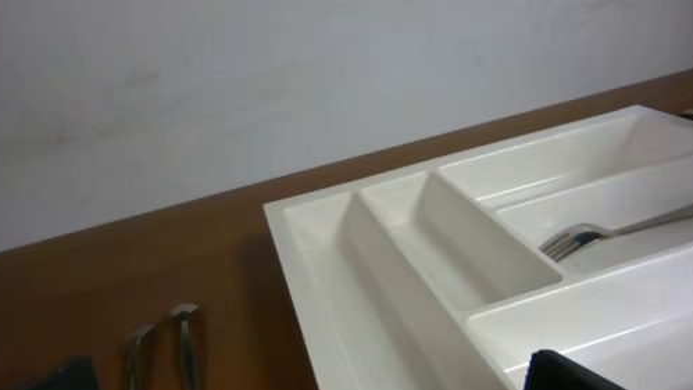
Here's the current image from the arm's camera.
Relative to the camera, the spot at pixel 0,206 sits at a depth of 53.3 cm.
The distance between the lens and the spot at pixel 558,151 is 50.1 cm.
From the lens, the spot at pixel 420,58 is about 63.5 cm away.
The spot at pixel 145,378 lies at roughly 32.8 cm from the camera.
